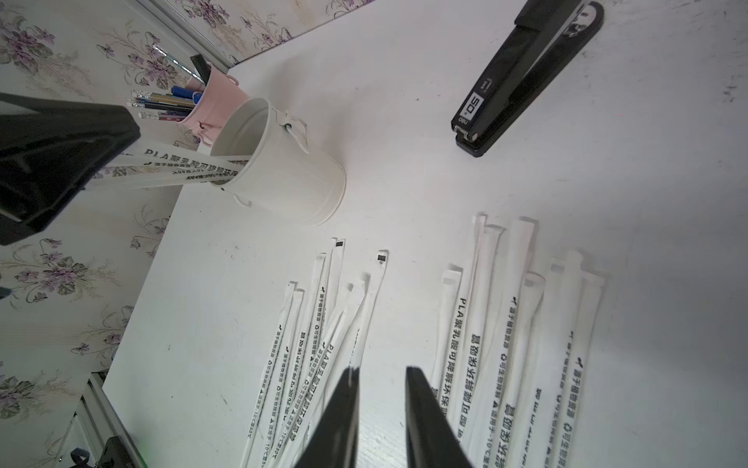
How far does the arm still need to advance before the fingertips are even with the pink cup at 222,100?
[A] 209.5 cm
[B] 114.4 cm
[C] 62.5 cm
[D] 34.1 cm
D
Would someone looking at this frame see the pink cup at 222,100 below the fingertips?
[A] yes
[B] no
B
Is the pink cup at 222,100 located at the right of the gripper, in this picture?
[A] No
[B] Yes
A
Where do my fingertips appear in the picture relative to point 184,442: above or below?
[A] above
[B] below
A
